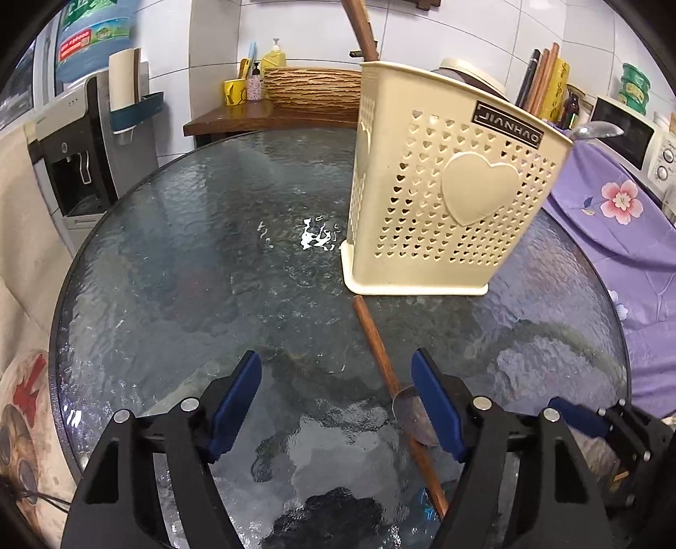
Measure the point at (446, 409) to the point at (330, 391), straight line. Measure in inches. 3.4 inches.
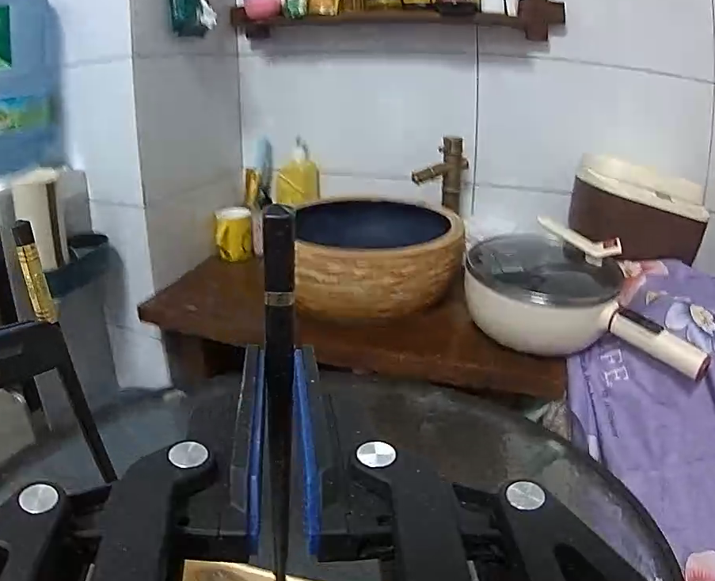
Measure the point at (473, 248) to the point at (199, 3), straight line. Measure in inches. 28.4 inches.
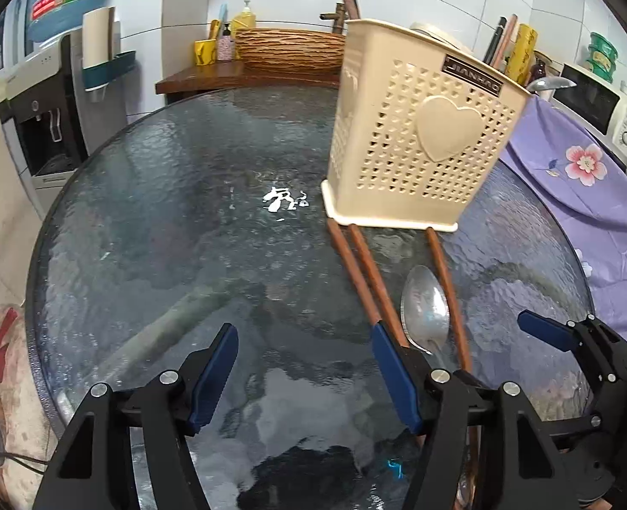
Measure the point at (236, 376) to the point at (285, 279), straight line. Measure in inches. 2.8 inches.
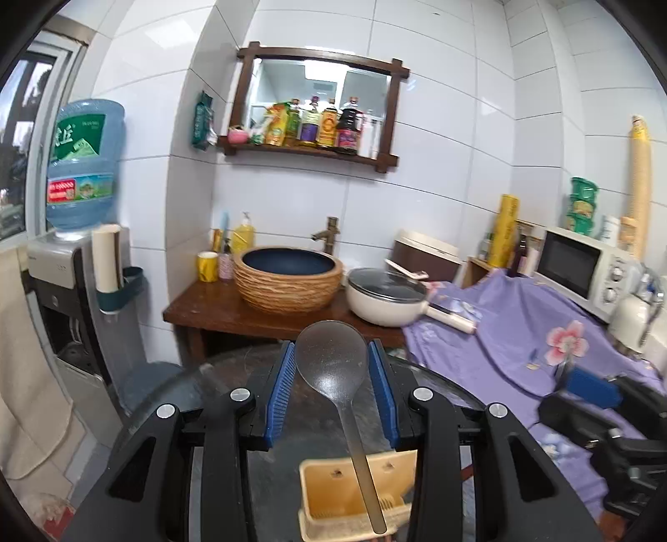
Measure the point at (170, 332) to the point at (490, 156), straight line. Measure in inches. 65.5 inches.
